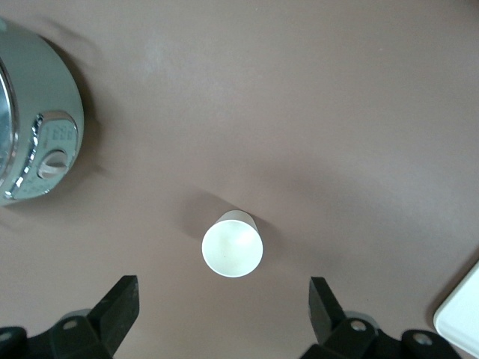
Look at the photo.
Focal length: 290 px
Input: how far left or right do the fingers have to go to be in line with the cooker @ (37, 142)
Output: Maybe 0.217 meters left.
Input: How far are the pincers' tips from the upright white cup @ (233, 244)?
Output: I estimate 0.209 meters.
Input: camera view, up or down, to get the fingers pointed at the cooker @ (37, 142)
Output: Up in the wrist-cam view.
